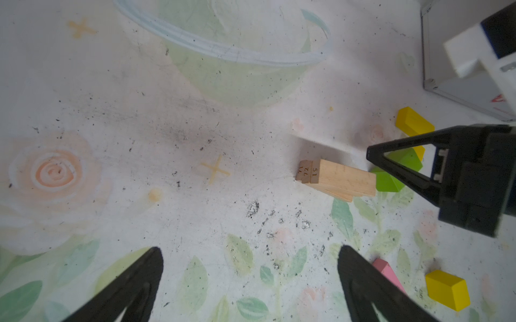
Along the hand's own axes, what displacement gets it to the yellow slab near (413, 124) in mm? 252 mm right / 3 mm up / 203 mm forward
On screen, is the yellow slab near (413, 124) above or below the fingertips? above
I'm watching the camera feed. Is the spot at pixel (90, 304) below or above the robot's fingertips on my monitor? below
